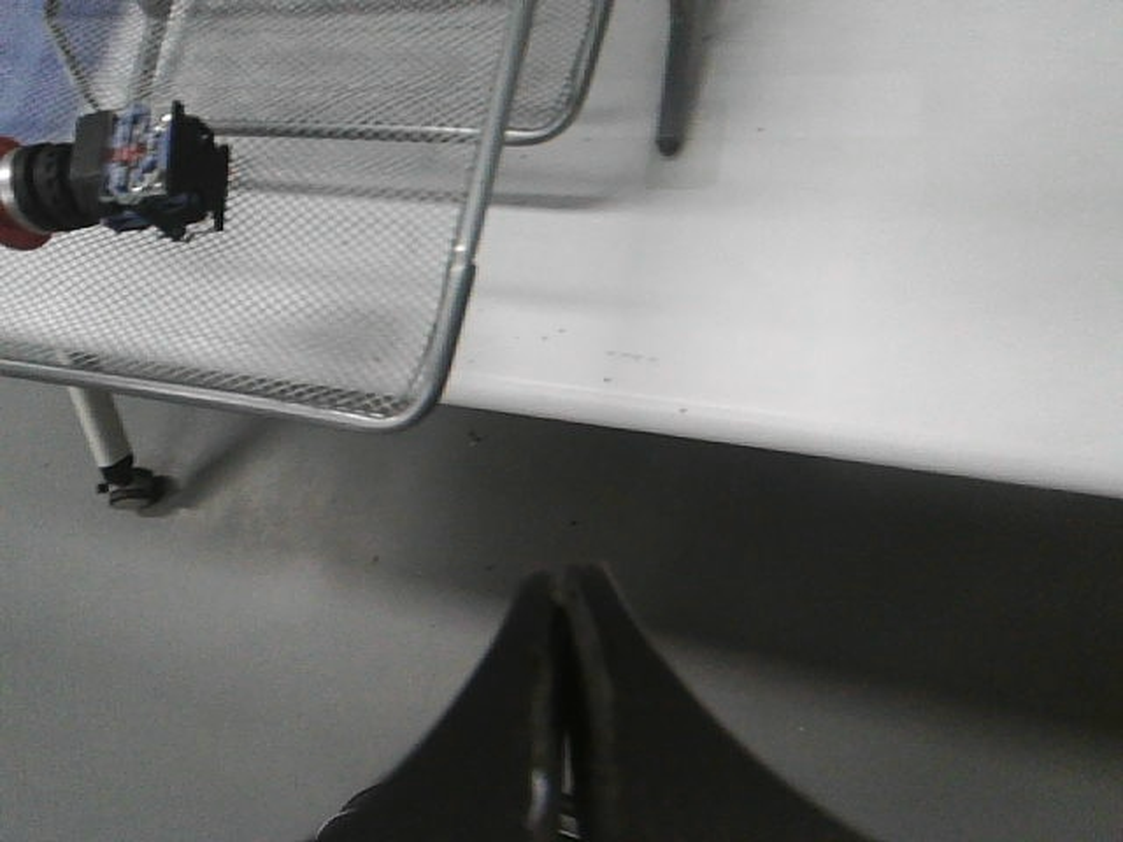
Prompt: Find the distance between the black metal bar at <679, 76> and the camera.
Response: Around 0.362 metres.

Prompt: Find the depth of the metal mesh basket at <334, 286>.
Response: Around 0.387 metres.

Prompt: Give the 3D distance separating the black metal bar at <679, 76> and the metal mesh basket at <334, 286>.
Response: Around 0.174 metres.

